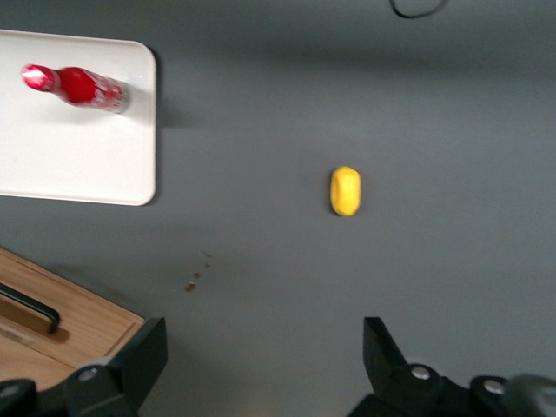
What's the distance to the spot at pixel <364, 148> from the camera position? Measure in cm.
around 57.4 centimetres
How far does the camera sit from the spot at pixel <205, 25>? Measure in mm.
around 533 millimetres
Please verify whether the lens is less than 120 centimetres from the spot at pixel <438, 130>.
yep
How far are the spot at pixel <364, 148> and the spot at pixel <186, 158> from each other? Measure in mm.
around 306 millimetres
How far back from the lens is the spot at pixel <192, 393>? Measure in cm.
around 66.7 centimetres
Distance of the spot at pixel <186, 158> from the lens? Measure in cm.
around 57.5 centimetres
